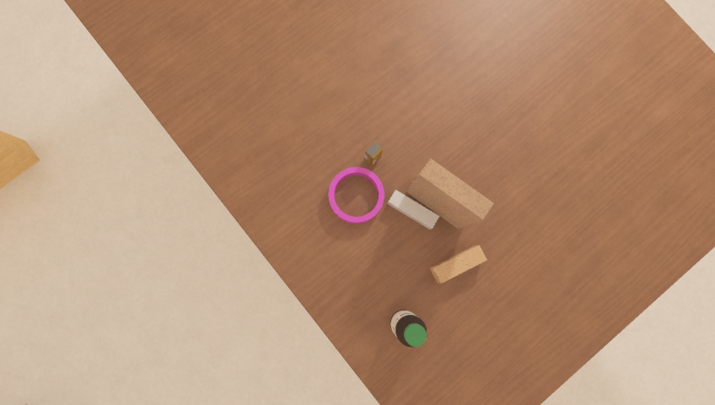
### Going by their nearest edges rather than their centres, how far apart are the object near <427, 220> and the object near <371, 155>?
59mm.

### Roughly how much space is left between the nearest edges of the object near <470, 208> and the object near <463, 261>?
38mm.

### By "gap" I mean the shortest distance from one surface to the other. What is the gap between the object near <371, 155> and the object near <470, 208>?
71mm.

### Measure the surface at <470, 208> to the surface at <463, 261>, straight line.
140mm.

